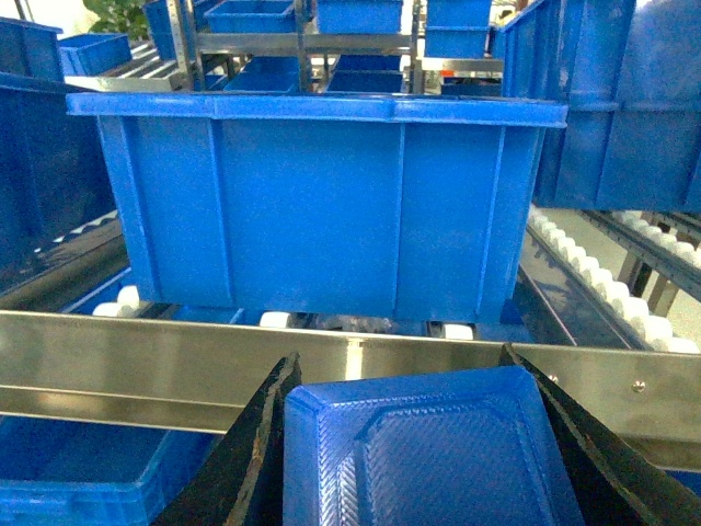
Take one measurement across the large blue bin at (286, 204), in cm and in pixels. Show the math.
Actual span ≈ 30.5 cm
Edges: (117, 200), (527, 211)
Span in the image = √((527 − 117)² + (211 − 200)²) = 410 px
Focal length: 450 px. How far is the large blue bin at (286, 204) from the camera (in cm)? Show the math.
Depth = focal length × actual span / span in the image = 450 × 30.5 / 410 = 33.5 cm
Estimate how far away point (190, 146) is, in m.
0.32
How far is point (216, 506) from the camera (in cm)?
5.9
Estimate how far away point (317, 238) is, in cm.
33.4
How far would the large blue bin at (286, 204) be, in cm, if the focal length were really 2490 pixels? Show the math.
Depth = focal length × actual span / span in the image = 2490 × 30.5 / 410 = 185.2 cm
